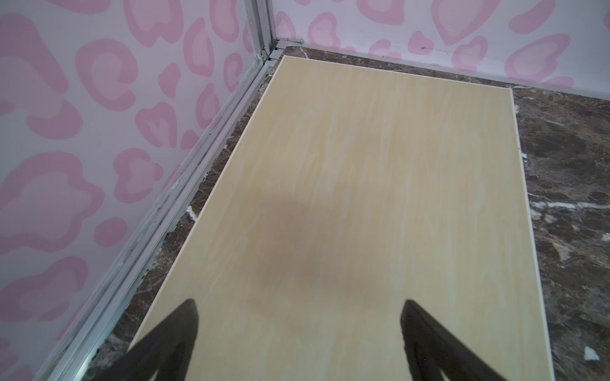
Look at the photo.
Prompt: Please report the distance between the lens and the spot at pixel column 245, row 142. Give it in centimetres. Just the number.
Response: 26.8

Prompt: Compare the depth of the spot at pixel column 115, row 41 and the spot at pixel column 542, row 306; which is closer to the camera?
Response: spot at pixel column 542, row 306

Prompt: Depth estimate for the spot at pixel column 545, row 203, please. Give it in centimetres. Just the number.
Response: 21.3

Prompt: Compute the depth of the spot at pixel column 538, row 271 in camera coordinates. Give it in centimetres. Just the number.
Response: 18.2

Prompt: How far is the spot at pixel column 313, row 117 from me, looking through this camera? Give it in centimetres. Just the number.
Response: 27.4

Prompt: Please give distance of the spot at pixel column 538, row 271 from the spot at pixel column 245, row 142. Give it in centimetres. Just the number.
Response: 30.9

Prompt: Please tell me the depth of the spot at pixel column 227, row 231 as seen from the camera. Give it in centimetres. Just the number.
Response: 21.6

